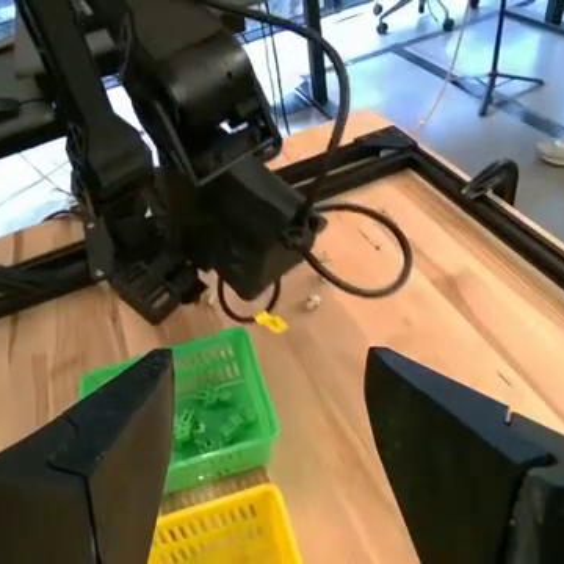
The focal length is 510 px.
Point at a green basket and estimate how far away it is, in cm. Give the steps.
Pixel: (216, 370)
Edge pixels: (188, 343), (226, 474)
Size in pixels = √((226 - 188)² + (474 - 343)²) = 136 px
Real size ≈ 11.3 cm
Distance from the camera = focal length × real size / size in pixels = 510 × 11.3 / 136 = 42.4 cm
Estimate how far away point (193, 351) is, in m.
0.444
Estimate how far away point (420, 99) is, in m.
2.557
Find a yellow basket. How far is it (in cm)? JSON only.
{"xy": [227, 531], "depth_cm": 35.0}
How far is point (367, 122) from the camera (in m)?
0.745
